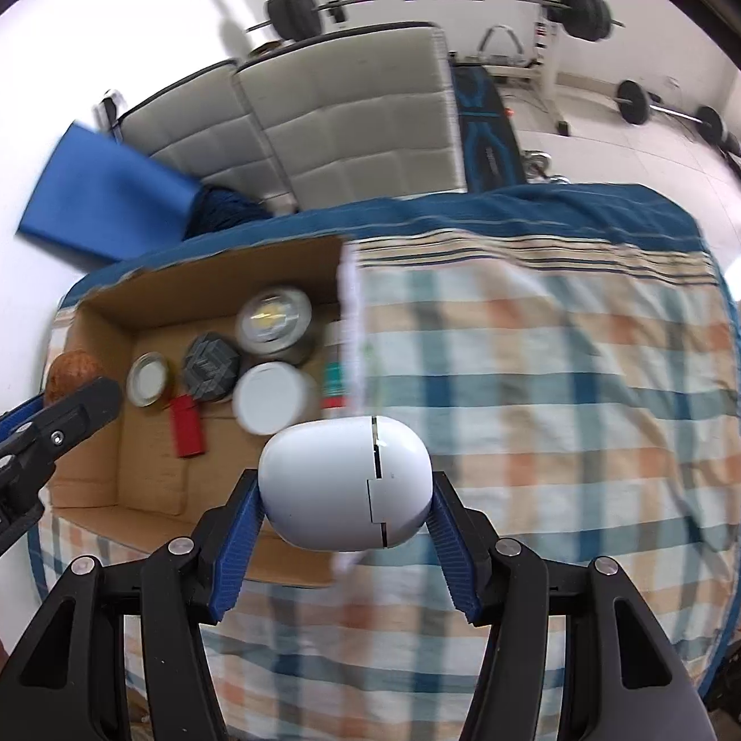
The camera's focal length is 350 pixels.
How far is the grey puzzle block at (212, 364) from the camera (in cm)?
35.5
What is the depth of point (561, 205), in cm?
27.9
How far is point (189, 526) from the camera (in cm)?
31.6
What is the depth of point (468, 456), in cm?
28.1
